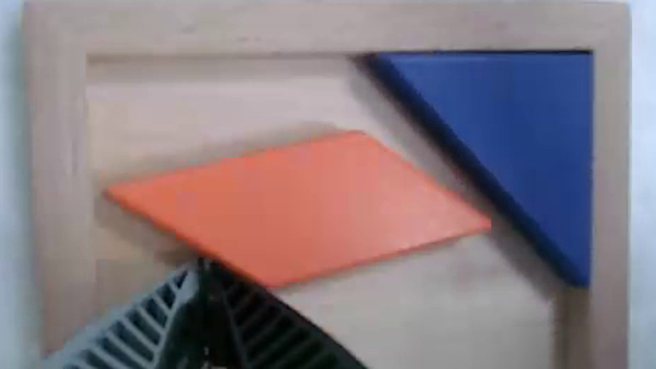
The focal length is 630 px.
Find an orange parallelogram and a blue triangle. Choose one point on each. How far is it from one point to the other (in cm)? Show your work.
Orange parallelogram: at (301, 209), depth ≈ 13.5 cm
Blue triangle: at (511, 134), depth ≈ 14.3 cm
Difference across the image ≈ 5.0 cm
Depth difference = 14.3 - 13.5 = 0.8 cm
Distance = √(difference across the image² + depth difference²) = √(5.0² + 0.8²) = 5.1 cm
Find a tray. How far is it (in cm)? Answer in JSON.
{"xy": [55, 182], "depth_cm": 12.6}
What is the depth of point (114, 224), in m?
0.132
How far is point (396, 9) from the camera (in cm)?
13.7
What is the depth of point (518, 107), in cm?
14.3
